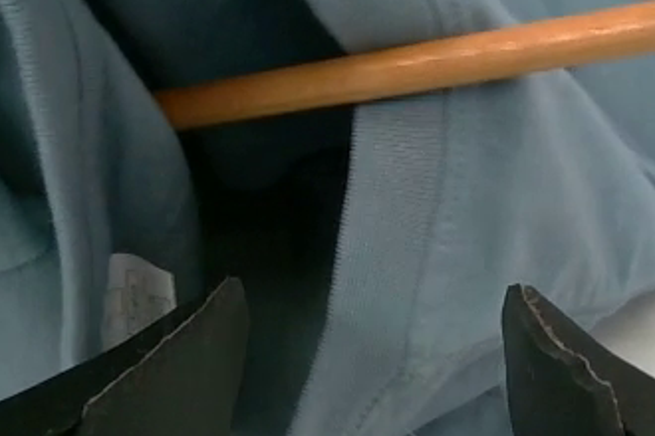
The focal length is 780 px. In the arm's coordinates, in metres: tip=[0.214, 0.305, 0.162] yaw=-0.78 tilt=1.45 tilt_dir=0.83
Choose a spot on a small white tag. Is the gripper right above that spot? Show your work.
Small white tag: at (131, 296)
Going straight down, the gripper lands at: (410, 344)
Offset right in the picture ≈ -0.042 m
Offset up in the picture ≈ 0.000 m
Picture right, in the arm's axes = (cos(yaw), sin(yaw)) = (cos(-0.78), sin(-0.78)) = (0.711, -0.703)
Picture up, in the arm's axes = (-sin(yaw), cos(yaw)) = (0.703, 0.711)
Move = offset right × picture right + offset up × picture up = -0.042 × (0.711, -0.703) + 0.000 × (0.703, 0.711) = (-0.030, 0.030) m
New position = tip + move = (0.214, 0.305) + (-0.030, 0.030) = (0.184, 0.335) m
Length of the move = √((-0.030)² + 0.030²) = 0.042 m
Lined up (within 0.02 m)? 0.042 ≥ 0.02, so no
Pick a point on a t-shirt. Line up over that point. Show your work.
T-shirt: at (544, 209)
Going straight down, the gripper lands at: (410, 344)
Offset right in the picture ≈ 0.031 m
Offset up in the picture ≈ 0.033 m
Picture right, in the arm's axes = (cos(yaw), sin(yaw)) = (cos(-0.78), sin(-0.78)) = (0.711, -0.703)
Picture up, in the arm's axes = (-sin(yaw), cos(yaw)) = (0.703, 0.711)
Move = offset right × picture right + offset up × picture up = 0.031 × (0.711, -0.703) + 0.033 × (0.703, 0.711) = (0.045, 0.002) m
New position = tip + move = (0.214, 0.305) + (0.045, 0.002) = (0.259, 0.307) m
Length of the move = √(0.045² + 0.002²) = 0.045 m
Lined up to begin with (within 0.02 m)? 0.045 ≥ 0.02, so no
